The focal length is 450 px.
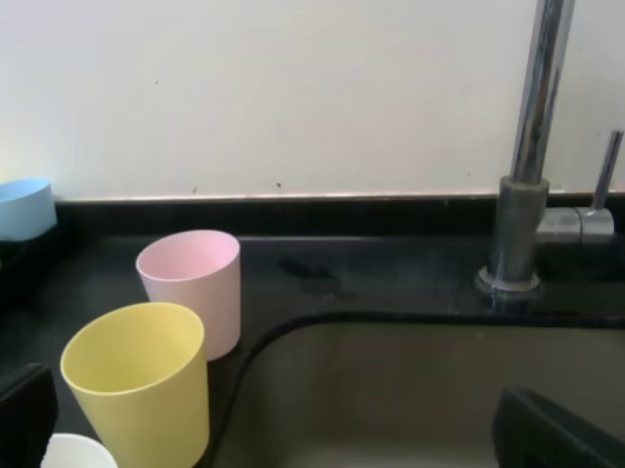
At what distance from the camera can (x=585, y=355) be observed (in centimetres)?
34.1

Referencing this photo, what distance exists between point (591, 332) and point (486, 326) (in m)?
0.08

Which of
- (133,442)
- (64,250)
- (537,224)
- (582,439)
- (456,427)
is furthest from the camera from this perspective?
(64,250)

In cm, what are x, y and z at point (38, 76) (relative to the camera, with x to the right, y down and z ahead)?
(-29.9, -17.2, 46.9)

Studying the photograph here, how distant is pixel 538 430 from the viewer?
8.6 centimetres

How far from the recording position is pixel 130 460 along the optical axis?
0.23 metres

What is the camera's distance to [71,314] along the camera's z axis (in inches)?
15.78

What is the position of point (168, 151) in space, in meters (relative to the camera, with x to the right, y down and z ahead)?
(-0.161, -0.092, 0.492)

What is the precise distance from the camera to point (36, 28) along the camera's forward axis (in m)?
0.45

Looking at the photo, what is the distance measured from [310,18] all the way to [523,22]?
0.18 meters

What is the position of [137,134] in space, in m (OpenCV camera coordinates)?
(-0.194, -0.110, 0.487)

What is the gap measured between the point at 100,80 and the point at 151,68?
62mm

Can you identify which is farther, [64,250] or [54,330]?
[64,250]

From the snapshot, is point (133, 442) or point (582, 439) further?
point (133, 442)

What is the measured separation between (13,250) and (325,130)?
0.34 metres

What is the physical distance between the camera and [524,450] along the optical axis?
0.09 metres

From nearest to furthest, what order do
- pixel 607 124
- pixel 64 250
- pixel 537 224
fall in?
1. pixel 537 224
2. pixel 607 124
3. pixel 64 250

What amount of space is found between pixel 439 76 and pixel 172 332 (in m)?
0.33

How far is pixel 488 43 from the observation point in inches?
16.31

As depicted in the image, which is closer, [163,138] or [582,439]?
[582,439]

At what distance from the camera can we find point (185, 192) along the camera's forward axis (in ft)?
1.68

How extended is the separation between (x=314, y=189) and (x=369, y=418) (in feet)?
0.87

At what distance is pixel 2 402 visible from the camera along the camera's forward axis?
0.08 m
